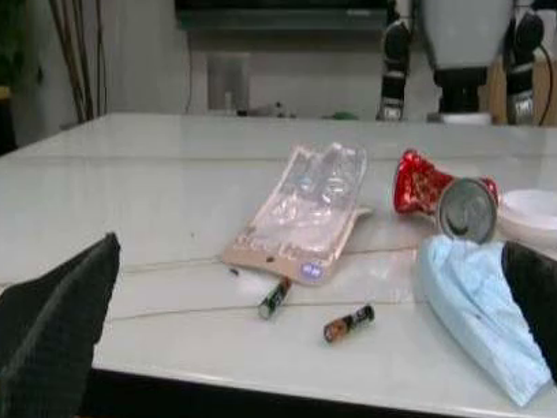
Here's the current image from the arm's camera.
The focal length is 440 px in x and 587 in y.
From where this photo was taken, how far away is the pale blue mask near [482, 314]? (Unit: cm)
Close to 29.8 cm.

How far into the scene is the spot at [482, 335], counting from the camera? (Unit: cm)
Maybe 27.7 cm.

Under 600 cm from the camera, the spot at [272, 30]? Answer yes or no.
Yes.

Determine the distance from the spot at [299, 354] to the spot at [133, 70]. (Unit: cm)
~269.5 cm

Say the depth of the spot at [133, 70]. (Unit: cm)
It's 272.0 cm away.

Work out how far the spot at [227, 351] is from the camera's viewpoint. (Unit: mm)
286 mm or so.

